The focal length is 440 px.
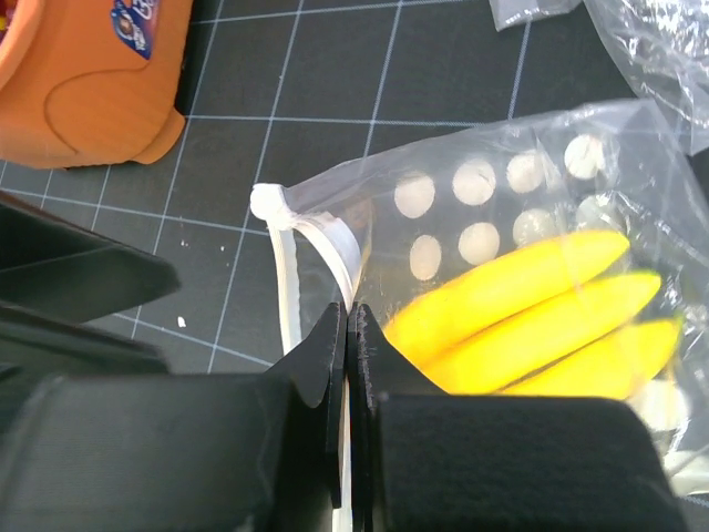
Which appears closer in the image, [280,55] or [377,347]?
[377,347]

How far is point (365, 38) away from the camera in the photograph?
1.235 feet

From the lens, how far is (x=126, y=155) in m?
0.421

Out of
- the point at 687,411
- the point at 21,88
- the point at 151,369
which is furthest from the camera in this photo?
the point at 21,88

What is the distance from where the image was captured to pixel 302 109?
39.0 centimetres

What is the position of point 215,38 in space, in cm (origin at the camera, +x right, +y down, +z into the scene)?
(-14.7, -23.8, 45.0)

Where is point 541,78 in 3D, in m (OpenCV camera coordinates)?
(0.134, -0.135, 0.311)

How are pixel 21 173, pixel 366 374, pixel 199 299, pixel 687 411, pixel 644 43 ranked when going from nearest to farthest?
pixel 366 374
pixel 687 411
pixel 644 43
pixel 199 299
pixel 21 173

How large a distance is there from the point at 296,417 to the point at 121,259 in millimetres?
151

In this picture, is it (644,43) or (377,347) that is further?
(644,43)

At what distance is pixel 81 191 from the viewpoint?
19.57 inches

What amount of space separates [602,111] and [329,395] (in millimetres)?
281

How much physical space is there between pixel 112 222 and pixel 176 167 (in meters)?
0.100

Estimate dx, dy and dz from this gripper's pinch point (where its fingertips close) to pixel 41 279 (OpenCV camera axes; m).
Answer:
(-0.112, -0.013, 0.007)

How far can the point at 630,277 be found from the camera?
0.252 metres

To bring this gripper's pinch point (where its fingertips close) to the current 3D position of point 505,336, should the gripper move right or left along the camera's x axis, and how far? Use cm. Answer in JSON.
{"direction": "right", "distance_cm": 8.8}

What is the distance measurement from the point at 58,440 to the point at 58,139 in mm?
428

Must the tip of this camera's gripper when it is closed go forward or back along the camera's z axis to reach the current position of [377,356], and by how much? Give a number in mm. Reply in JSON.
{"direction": "back", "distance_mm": 52}

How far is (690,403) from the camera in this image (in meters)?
0.242

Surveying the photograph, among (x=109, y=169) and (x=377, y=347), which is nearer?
(x=377, y=347)

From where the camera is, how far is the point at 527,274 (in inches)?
10.00

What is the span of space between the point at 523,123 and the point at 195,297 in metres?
0.315

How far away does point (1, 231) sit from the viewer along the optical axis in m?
0.147

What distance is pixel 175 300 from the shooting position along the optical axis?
1.361 ft

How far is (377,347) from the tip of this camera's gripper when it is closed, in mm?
47

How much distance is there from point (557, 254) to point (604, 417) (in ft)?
0.806

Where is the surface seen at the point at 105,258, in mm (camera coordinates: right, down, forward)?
(-95, -3, 163)
